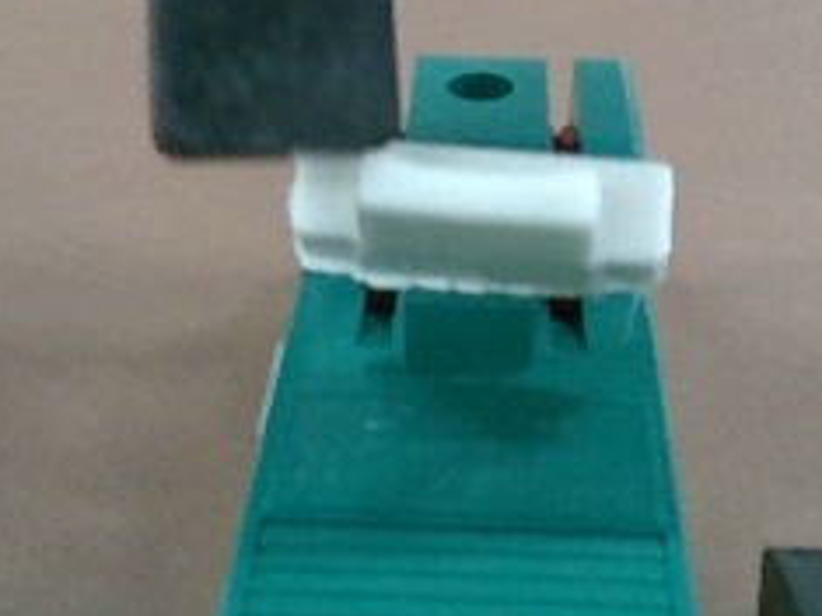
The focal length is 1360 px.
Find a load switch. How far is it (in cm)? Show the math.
Position in the image: (470, 558)
Edges: (250, 498), (680, 498)
Apparent span = 680 − 250 = 430 px
Physical span ≈ 4.3 cm
Distance from the camera = focal length × physical span ÷ apparent span = 1360 × 4.3 ÷ 430 = 13.6 cm
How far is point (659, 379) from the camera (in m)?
0.152
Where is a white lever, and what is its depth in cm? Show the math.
Position in the image: (480, 222)
Edges: (287, 206), (671, 234)
Apparent span = √((671 − 287)² + (234 − 206)²) = 385 px
Physical span ≈ 3.7 cm
Distance from the camera = focal length × physical span ÷ apparent span = 1360 × 3.7 ÷ 385 = 13.1 cm
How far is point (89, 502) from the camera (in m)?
0.179
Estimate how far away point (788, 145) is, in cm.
27.2
